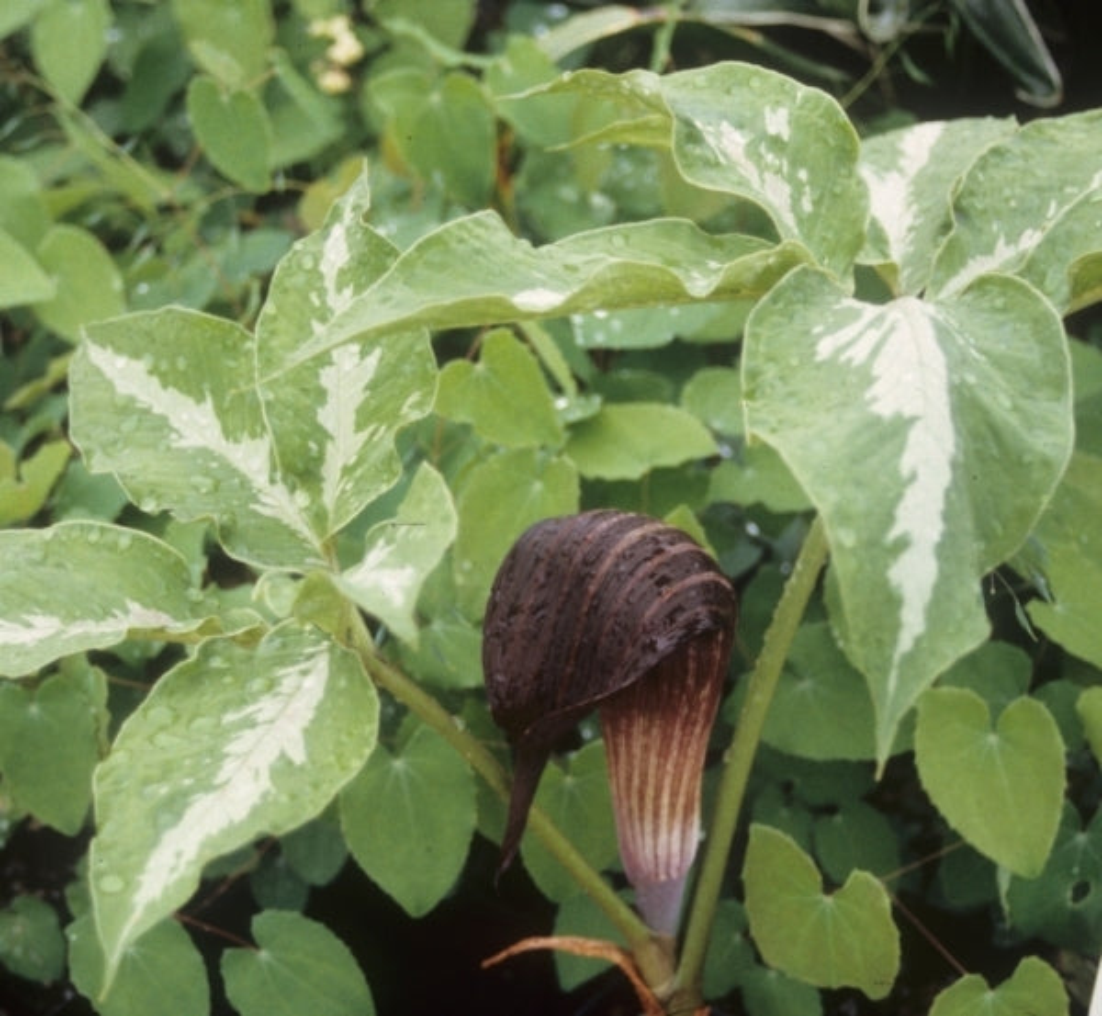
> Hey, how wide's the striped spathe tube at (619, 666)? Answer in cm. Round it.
Roughly 6 centimetres.
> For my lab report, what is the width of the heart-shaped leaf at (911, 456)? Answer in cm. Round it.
Roughly 7 centimetres.
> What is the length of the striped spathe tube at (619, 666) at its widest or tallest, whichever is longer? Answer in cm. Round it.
Roughly 10 centimetres.
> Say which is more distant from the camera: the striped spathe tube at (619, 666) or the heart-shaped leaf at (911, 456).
The striped spathe tube.
